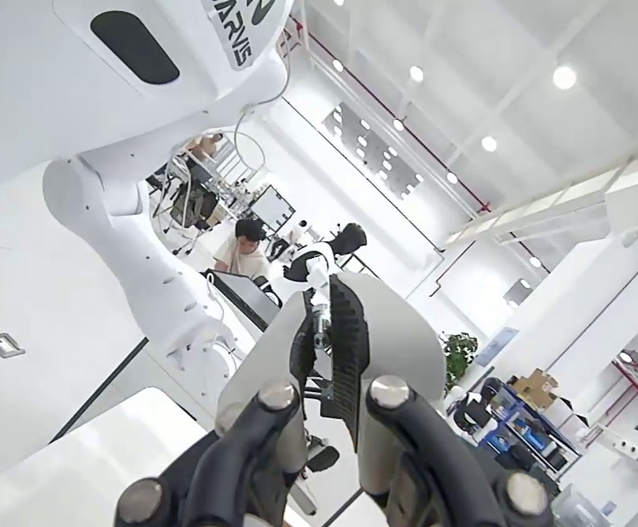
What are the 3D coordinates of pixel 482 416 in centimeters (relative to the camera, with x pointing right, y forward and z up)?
(167.8, 370.8, -162.3)

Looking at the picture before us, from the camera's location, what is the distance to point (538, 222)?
222.26 inches

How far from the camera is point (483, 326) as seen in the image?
7.055 meters

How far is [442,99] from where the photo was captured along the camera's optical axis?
6.324 m

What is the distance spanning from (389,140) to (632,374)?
6475 millimetres

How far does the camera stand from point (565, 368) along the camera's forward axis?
3.780 m

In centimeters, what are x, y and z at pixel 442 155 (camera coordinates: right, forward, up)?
(233.2, 739.3, 210.4)

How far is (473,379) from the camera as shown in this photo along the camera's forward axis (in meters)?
4.015

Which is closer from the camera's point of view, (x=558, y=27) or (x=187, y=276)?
(x=187, y=276)

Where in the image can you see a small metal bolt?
(319, 320)

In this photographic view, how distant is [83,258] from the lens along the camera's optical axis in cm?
270.5

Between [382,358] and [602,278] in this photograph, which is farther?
[602,278]

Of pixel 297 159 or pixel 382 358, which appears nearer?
pixel 382 358

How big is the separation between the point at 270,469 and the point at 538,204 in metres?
6.662

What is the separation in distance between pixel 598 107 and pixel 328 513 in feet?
17.235

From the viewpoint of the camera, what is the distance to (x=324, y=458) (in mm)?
606

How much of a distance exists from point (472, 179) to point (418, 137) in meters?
1.348

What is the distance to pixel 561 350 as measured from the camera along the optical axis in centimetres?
380.3
